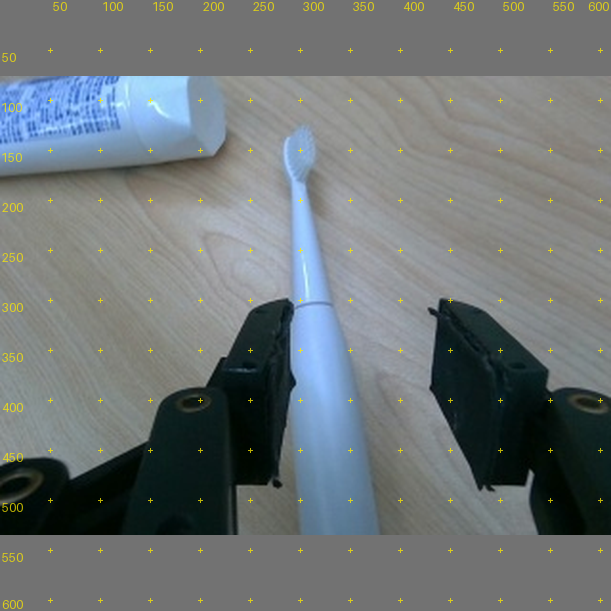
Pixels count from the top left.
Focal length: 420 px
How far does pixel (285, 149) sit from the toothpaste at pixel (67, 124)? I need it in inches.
around 3.6 inches

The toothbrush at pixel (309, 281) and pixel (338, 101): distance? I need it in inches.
around 3.9 inches

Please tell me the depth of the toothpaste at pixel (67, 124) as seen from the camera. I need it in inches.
around 7.1 inches

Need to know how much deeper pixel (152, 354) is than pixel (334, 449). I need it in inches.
around 1.4 inches

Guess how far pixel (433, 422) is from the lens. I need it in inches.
around 5.9 inches

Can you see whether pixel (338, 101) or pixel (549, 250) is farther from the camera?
pixel (338, 101)

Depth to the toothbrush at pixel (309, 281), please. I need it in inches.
around 6.5 inches

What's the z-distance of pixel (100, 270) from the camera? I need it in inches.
around 7.5 inches

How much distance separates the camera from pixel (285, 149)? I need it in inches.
around 7.2 inches

